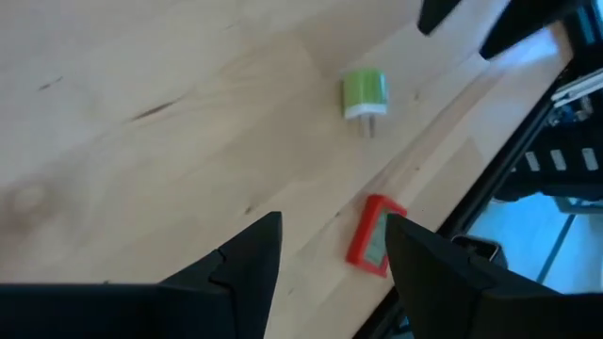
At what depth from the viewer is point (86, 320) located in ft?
0.12

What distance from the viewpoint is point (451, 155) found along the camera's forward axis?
322 millimetres

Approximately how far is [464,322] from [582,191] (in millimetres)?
704

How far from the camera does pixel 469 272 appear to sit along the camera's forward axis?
0.209ft

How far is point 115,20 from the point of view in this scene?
179 mm

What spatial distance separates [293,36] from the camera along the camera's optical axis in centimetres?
23.5

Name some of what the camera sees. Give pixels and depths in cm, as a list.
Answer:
- plug (364, 94): 23.4 cm

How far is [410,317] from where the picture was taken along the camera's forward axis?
0.281ft

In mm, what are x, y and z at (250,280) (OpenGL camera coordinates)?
(-12, -24, -69)

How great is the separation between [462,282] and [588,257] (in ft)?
9.87

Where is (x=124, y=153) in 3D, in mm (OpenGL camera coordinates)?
(-106, 12, -179)

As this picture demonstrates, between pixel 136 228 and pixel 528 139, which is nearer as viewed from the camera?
pixel 136 228

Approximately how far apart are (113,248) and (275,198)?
0.10 metres

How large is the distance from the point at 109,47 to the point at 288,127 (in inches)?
4.81

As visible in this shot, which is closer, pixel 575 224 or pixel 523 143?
pixel 523 143

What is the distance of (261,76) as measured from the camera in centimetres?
22.2

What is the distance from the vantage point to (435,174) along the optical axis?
0.31m

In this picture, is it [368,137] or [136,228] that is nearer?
[136,228]
